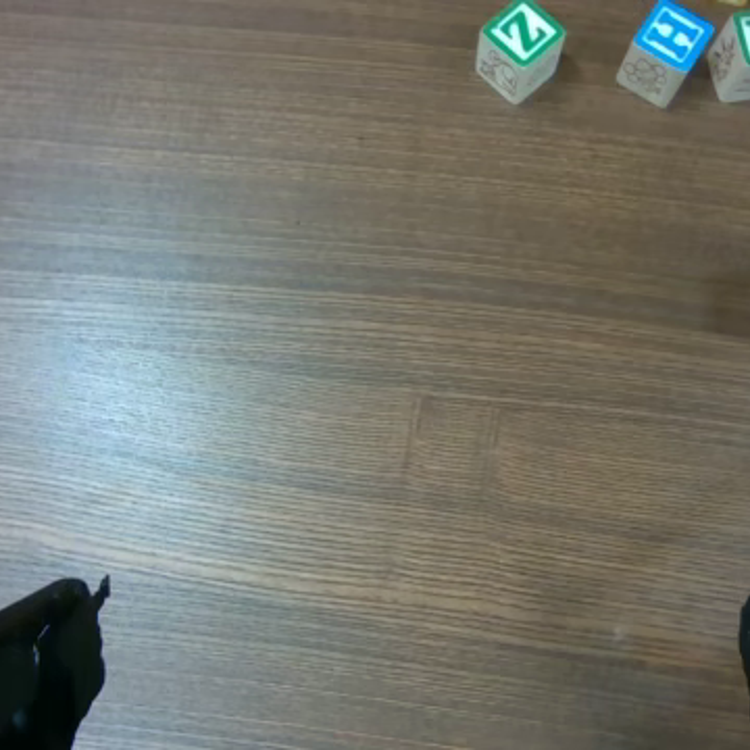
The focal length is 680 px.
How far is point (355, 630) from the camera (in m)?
0.294
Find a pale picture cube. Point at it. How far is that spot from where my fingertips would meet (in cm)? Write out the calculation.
Where the fingertips would meet: pixel (429, 615), depth ≈ 9.5 cm
Pale picture cube: pixel (676, 32), depth ≈ 32.1 cm
Forward = object depth − fingertip depth = 32.1 − 9.5 = 22.6 cm
Right of the fingertips ≈ 11.6 cm
Down from the fingertips ≈ -19.8 cm
Total distance = √(forward² + right² + down²) = √(22.6² + 11.6² + (-19.8)²) = 32.2 cm
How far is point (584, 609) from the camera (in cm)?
29.6
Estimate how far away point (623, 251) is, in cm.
33.1
